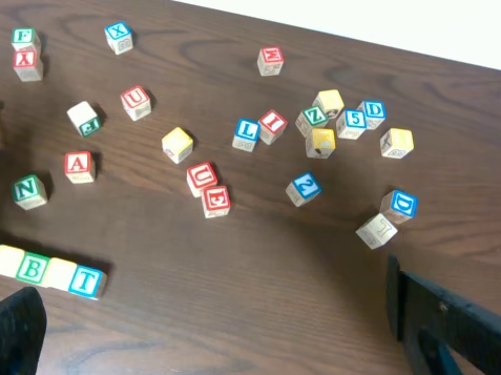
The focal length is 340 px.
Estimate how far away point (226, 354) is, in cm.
38.3
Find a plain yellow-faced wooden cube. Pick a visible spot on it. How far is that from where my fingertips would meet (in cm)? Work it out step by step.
Where the fingertips would meet: pixel (207, 312), depth ≈ 9.5 cm
Plain yellow-faced wooden cube: pixel (60, 271), depth ≈ 37.4 cm
Ahead = object depth - fingertip depth = 37.4 - 9.5 = 27.9 cm
Right of the fingertips ≈ -16.2 cm
Down from the fingertips ≈ 5.8 cm
Distance = √(ahead² + right² + down²) = √(27.9² + (-16.2)² + 5.8²) = 32.8 cm
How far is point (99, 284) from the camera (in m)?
0.375
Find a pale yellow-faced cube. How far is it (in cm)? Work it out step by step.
Location: (176, 141)
Opposite edges: (167, 155), (187, 134)
Size in pixels = √((187 - 167)² + (155 - 134)²) = 29 px
Real size ≈ 3.9 cm
Distance = focal length · real size / size in pixels = 340 · 3.9 / 29 = 45.7 cm
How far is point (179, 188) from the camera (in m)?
0.455
